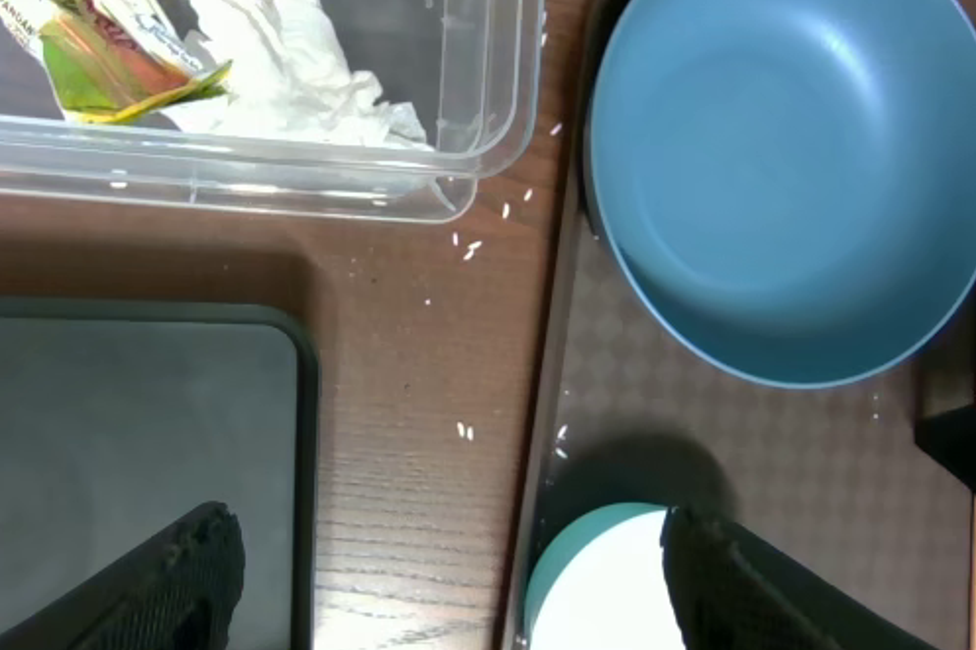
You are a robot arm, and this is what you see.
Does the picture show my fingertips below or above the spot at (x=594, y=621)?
above
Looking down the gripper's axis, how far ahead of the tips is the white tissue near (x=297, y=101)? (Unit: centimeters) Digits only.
16.2
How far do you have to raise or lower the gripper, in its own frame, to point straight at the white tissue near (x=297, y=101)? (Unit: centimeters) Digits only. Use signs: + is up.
4.0
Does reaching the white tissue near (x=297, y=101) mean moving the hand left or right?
left
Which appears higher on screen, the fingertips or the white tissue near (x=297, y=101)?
the white tissue near (x=297, y=101)
